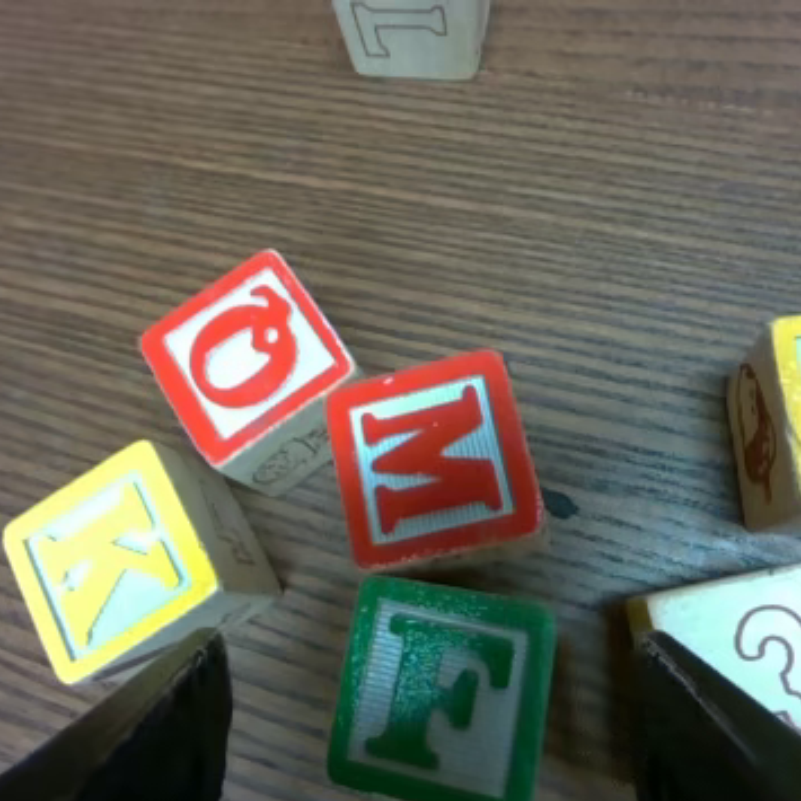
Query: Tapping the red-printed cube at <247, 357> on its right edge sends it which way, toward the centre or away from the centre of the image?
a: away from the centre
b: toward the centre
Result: a
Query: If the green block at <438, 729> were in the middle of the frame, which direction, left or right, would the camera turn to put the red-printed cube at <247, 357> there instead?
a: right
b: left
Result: b
